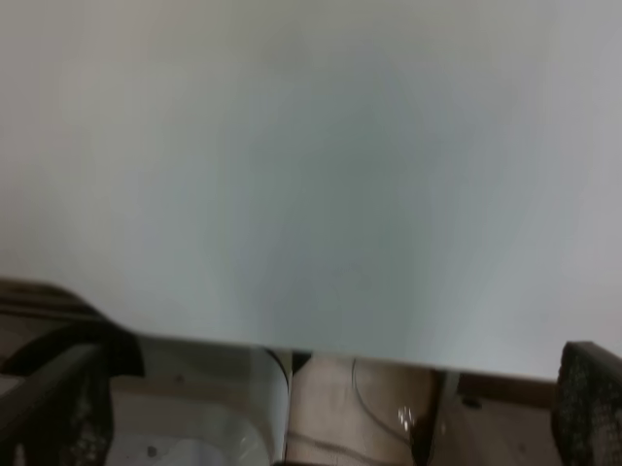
Prompt: What's the z-distance of the surface at x=510, y=347 from the camera?
Response: 311 mm

Prompt: How far back from the lens is the surface at x=251, y=76?
Response: 295 mm

Prompt: What is the true 3D distance from the surface at x=251, y=76 to the surface at x=24, y=262?
Response: 154 mm

Prompt: I want to know how far the surface at x=478, y=329 is from the camera.
Response: 310 mm

